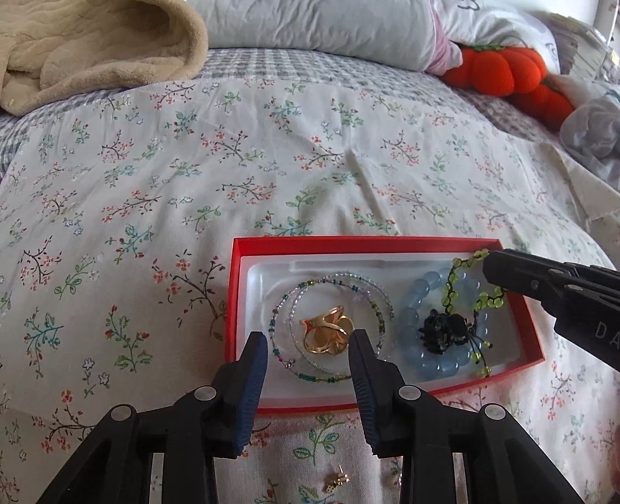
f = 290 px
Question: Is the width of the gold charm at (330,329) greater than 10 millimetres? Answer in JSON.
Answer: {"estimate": true}

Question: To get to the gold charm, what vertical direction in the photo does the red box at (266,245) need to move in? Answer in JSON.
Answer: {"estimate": "down"}

